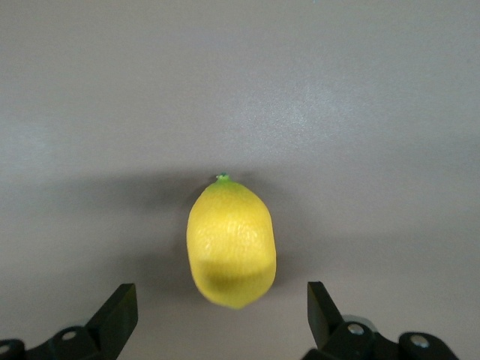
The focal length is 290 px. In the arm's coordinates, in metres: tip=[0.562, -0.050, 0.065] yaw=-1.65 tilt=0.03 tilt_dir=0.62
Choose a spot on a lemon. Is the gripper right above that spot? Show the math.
Lemon: at (230, 244)
Spot straight below the gripper: (223, 281)
Error right in the image ≈ 0.004 m
Error up in the image ≈ 0.022 m
Image right, in the arm's axes = (cos(yaw), sin(yaw)) = (cos(-1.65), sin(-1.65)) = (-0.079, -0.997)
Image up, in the arm's axes = (-sin(yaw), cos(yaw)) = (0.997, -0.079)
Move = error right * image right + error up * image up = 0.004 * (-0.079, -0.997) + 0.022 * (0.997, -0.079) = (0.022, -0.006) m
Target = tip + move = (0.562, -0.050) + (0.022, -0.006) = (0.584, -0.056) m
Distance to move = sqrt(0.022^2 + (-0.006)^2) = 0.023 m
Lined up (within 0.02 m)? 0.023 >= 0.02, so no
